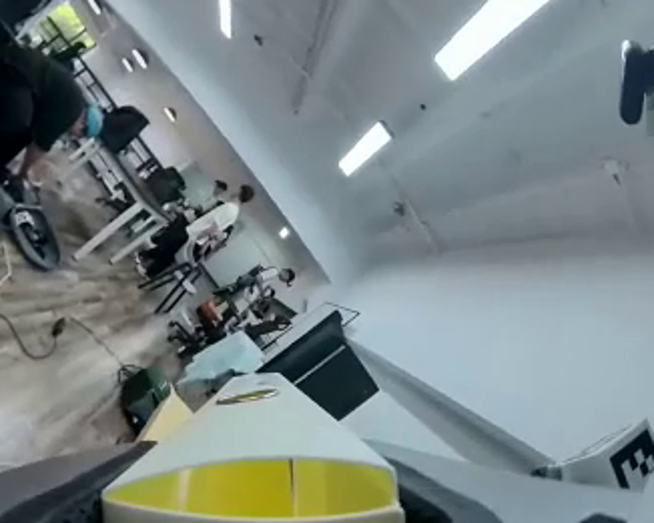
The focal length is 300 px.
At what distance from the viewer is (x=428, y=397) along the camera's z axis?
1.86m

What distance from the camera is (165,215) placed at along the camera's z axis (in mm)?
2564

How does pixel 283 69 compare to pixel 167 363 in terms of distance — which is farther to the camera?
pixel 283 69

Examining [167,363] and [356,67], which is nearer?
[167,363]

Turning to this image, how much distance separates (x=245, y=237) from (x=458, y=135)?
3896mm

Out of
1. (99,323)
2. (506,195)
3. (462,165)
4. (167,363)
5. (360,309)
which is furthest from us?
(360,309)

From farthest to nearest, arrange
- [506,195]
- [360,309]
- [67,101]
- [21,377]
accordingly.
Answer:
[360,309]
[506,195]
[67,101]
[21,377]

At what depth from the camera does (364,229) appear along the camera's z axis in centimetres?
518.8

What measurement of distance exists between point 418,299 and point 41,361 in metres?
2.97

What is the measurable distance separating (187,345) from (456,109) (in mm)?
3403

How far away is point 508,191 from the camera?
2.60 m

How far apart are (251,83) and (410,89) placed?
2876 millimetres

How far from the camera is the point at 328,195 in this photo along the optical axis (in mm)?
5038

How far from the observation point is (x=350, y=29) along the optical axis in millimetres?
2989

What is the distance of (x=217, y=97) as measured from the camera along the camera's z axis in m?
4.49

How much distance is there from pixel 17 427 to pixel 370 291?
3857 millimetres

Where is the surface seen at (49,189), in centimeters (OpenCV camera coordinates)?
(-246.2, -75.1, 200.6)

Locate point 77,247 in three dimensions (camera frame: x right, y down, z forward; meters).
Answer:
(-2.010, -0.164, 1.938)

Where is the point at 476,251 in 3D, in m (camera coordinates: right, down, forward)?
(1.529, -0.117, 3.123)

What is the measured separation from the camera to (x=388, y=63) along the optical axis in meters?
3.02

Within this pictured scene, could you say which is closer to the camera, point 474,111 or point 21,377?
point 21,377

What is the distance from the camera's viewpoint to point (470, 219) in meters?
3.14

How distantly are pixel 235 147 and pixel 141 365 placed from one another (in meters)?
3.83
